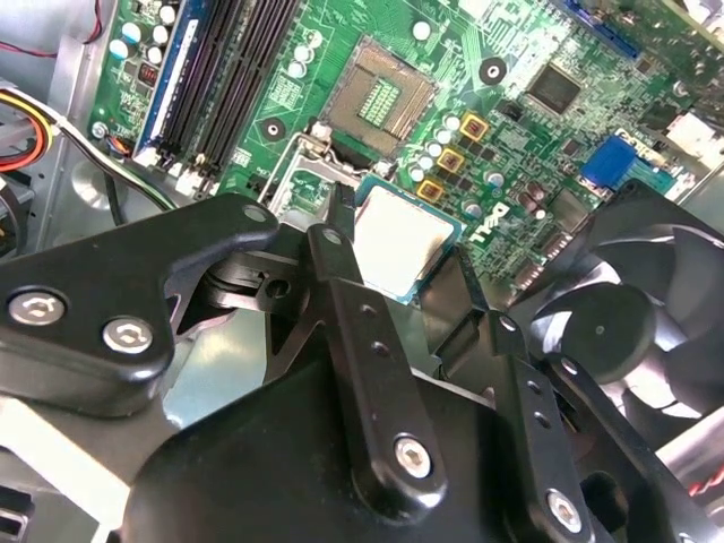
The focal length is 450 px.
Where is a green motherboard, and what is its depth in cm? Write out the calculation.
Pixel: (543, 147)
Edges: (282, 41), (678, 180)
Size in pixels = √((678 − 282)² + (180 − 41)²) = 420 px
Physical size ≈ 18.6 cm
Distance from the camera = focal length × physical size / size in pixels = 450 × 18.6 / 420 = 19.9 cm
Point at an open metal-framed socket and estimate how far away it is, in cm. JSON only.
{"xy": [380, 96], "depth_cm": 20.8}
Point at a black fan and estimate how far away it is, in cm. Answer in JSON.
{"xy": [638, 283], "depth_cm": 15.9}
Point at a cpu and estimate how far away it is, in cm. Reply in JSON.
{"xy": [404, 241], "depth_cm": 15.0}
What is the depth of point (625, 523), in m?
0.090
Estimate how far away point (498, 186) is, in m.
0.221
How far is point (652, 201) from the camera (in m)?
0.160
